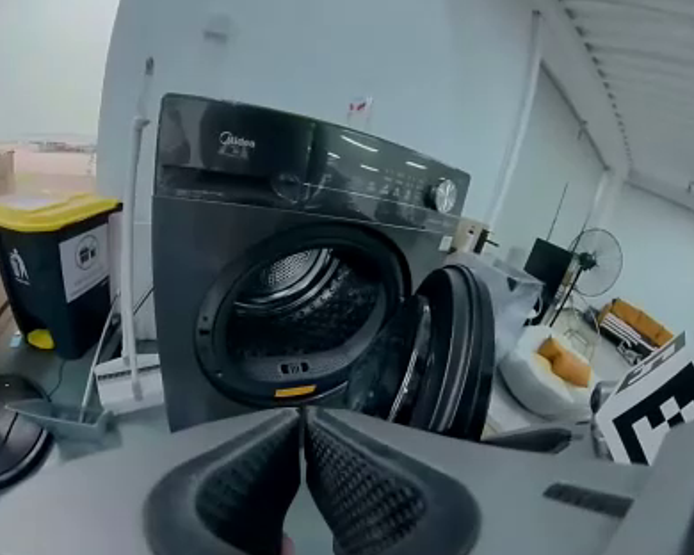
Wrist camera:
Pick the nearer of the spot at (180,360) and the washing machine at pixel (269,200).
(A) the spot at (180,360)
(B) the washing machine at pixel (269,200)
(B)

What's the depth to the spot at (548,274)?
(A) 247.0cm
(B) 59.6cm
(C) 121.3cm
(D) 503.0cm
(A)

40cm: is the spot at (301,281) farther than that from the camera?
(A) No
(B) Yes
(B)

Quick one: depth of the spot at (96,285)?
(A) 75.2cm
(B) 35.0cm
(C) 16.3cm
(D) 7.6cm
(A)

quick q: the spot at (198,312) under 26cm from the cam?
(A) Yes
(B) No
(B)

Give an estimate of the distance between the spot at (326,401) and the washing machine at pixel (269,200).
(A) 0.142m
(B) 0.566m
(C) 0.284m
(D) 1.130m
(B)

